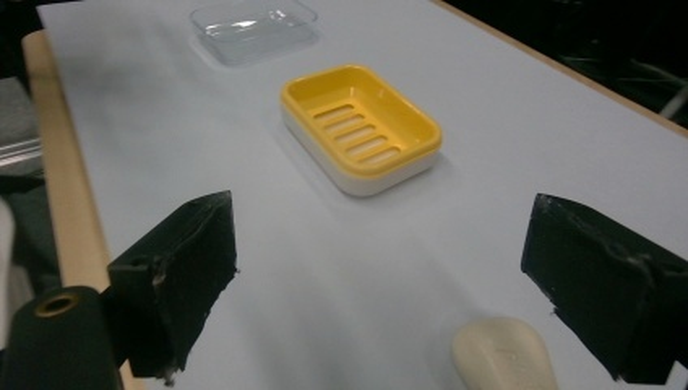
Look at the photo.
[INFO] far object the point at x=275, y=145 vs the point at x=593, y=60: The point at x=593, y=60.
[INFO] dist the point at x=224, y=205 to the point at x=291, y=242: 17.0cm.
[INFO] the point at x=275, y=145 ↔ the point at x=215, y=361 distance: 17.9cm.
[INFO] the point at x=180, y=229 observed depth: 6.8cm.
